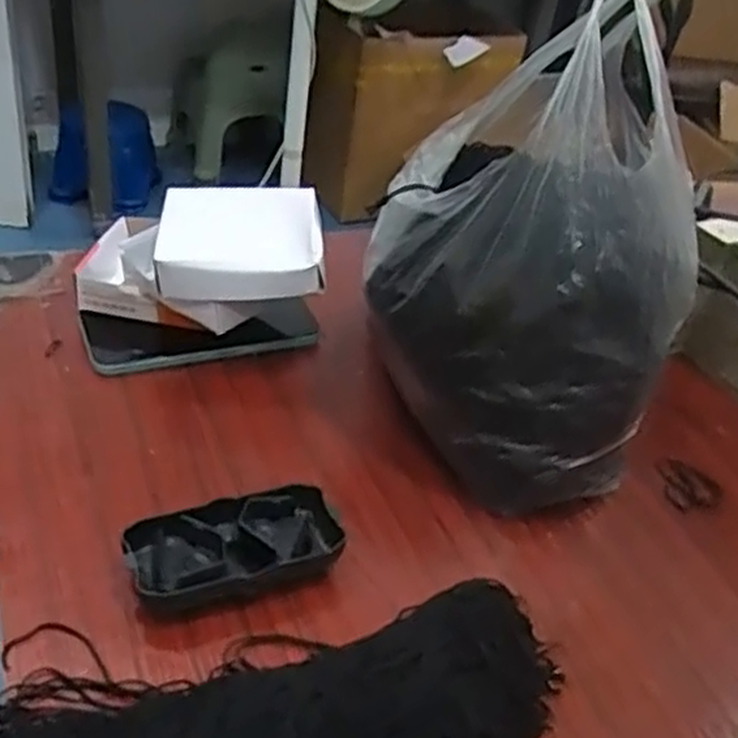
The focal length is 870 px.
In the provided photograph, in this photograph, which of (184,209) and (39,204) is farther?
(39,204)

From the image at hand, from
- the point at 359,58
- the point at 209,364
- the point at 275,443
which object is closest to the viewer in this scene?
the point at 275,443

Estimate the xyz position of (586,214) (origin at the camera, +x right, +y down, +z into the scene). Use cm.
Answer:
(11.2, -8.0, 45.3)

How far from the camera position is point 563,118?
0.450 metres

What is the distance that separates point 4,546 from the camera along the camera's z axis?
452 mm

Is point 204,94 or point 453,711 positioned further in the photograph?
point 204,94

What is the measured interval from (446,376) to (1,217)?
1.900m

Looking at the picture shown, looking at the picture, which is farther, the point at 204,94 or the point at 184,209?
the point at 204,94

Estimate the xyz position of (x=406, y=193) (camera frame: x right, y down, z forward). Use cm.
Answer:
(2.1, -9.9, 49.1)

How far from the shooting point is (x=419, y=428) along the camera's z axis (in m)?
0.576

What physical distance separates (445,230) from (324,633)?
22.4cm

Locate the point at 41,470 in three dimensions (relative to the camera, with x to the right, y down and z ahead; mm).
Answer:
(-192, 59, 506)

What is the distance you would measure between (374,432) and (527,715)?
0.669 ft

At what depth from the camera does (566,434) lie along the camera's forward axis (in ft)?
1.622

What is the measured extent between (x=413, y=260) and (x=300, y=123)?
1250 millimetres

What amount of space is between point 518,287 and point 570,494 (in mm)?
136

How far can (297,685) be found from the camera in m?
0.389

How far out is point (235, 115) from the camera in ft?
7.174

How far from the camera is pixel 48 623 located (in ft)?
1.383

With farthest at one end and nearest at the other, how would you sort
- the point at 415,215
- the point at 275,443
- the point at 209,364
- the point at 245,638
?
the point at 209,364, the point at 275,443, the point at 415,215, the point at 245,638

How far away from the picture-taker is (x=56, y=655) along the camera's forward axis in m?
0.409

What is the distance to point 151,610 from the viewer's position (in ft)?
1.419

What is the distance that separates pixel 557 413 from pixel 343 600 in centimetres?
15.5
